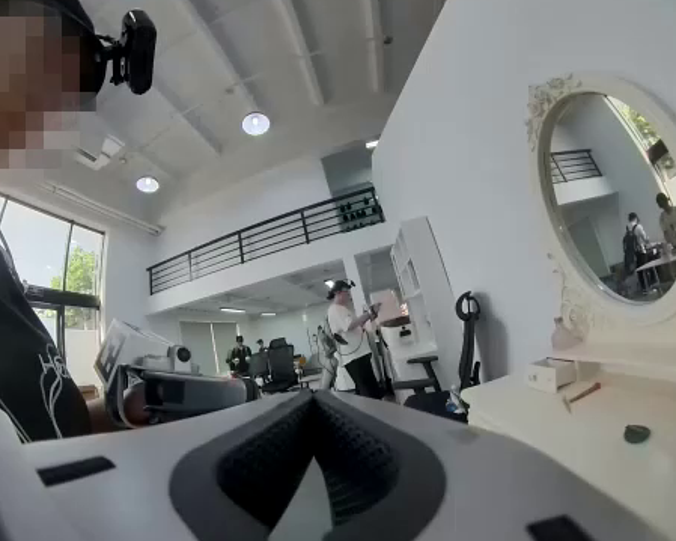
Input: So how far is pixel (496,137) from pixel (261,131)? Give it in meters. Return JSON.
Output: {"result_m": 4.38}
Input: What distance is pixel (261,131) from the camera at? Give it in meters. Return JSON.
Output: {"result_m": 3.97}
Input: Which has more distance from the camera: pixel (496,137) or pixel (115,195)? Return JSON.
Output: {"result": "pixel (115,195)"}
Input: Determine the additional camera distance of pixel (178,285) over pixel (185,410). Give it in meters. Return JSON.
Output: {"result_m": 4.51}
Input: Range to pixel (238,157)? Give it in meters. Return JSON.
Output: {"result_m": 5.03}
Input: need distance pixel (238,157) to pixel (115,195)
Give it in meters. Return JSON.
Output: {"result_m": 3.36}
